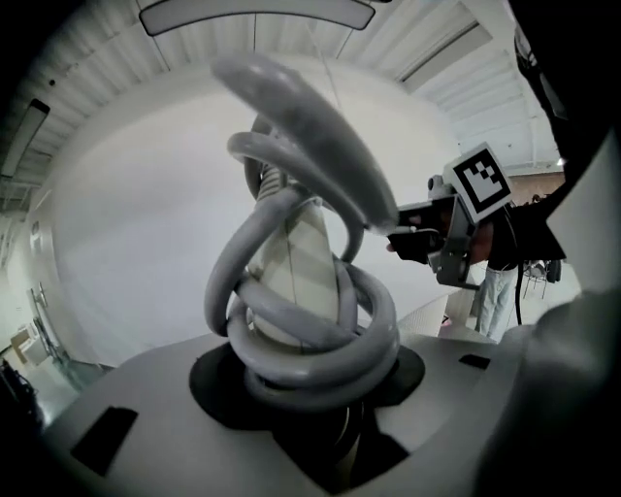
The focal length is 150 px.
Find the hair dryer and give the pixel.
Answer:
(290, 276)

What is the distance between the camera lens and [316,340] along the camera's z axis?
2.58 inches
